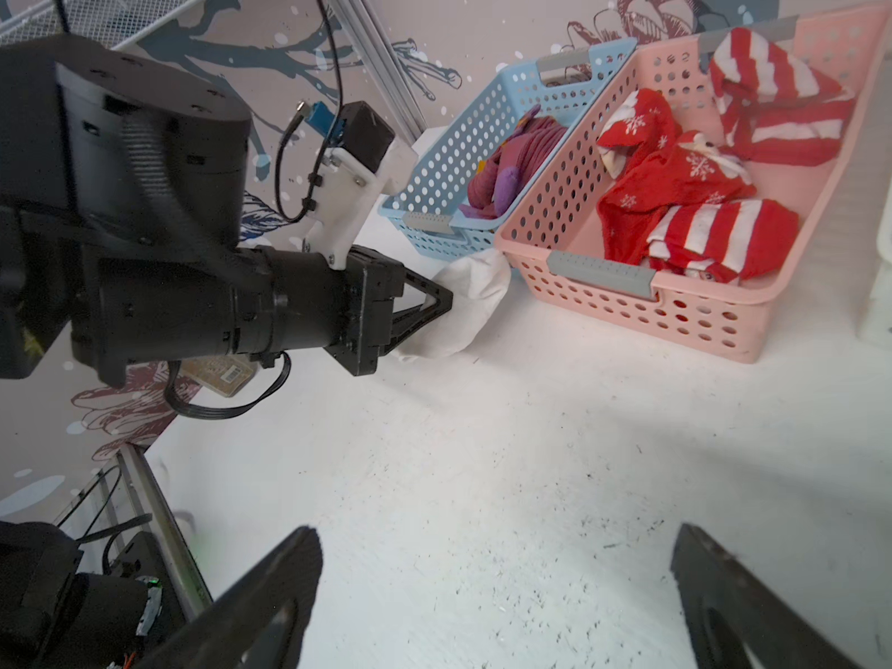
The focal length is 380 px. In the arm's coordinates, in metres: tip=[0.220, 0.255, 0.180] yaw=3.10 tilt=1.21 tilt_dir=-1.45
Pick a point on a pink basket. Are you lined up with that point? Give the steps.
Pink basket: at (713, 316)
Where the gripper would land if lowered vertically: (609, 621)
Offset right in the image ≈ 0.099 m
Offset up in the image ≈ 0.139 m
Image right, in the arm's axes = (cos(yaw), sin(yaw)) = (cos(3.10), sin(3.10)) = (-0.999, 0.042)
Image up, in the arm's axes = (-sin(yaw), cos(yaw)) = (-0.042, -0.999)
Move = offset right × image right + offset up × image up = 0.099 × (-0.999, 0.042) + 0.139 × (-0.042, -0.999) = (-0.105, -0.135) m
Goal = tip + move = (0.220, 0.255) + (-0.105, -0.135) = (0.115, 0.120) m
Length of the move = √((-0.105)² + (-0.135)²) = 0.171 m
Lined up (within 0.02 m)? 0.171 ≥ 0.02, so no
